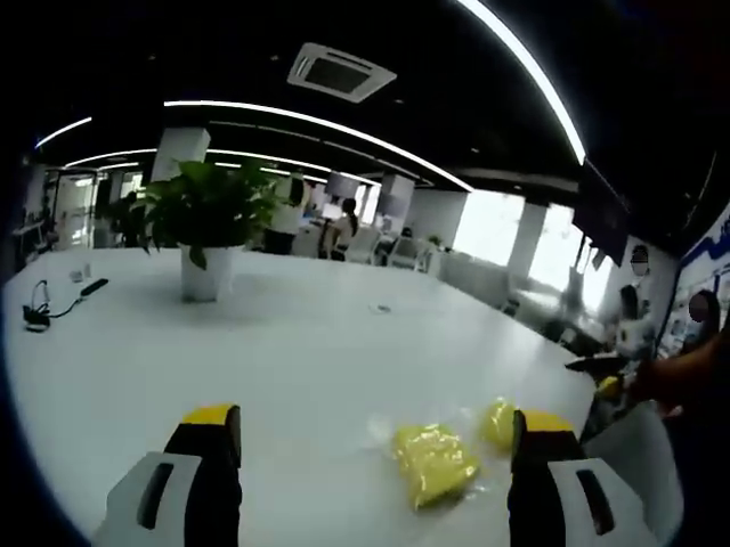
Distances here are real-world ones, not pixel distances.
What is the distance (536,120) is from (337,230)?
10.129 ft

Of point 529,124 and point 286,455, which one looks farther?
point 529,124

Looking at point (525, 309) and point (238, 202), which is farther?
point (525, 309)

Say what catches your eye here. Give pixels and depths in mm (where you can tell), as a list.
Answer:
- potted plant (207, 228): 369 mm
- white table (284, 342): 400 mm
- black cable (40, 308)

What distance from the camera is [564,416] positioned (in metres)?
0.340

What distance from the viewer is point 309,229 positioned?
3.102 meters

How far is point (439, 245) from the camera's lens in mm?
4941

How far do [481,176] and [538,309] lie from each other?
3.532 meters

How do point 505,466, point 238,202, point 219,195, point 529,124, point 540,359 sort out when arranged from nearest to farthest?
point 505,466 → point 219,195 → point 238,202 → point 540,359 → point 529,124

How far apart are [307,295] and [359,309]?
15.0cm

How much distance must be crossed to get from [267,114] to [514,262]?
19.107ft

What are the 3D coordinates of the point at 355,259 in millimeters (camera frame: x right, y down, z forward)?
(-276, -483, 2995)

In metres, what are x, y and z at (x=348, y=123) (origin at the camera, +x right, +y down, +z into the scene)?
(-0.503, -3.034, 3.385)

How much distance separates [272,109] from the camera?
104.16 inches

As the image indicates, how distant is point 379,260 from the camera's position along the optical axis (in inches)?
146.31

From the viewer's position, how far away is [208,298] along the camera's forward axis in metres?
0.444

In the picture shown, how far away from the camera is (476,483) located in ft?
0.664

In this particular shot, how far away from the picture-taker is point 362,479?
7.69 inches
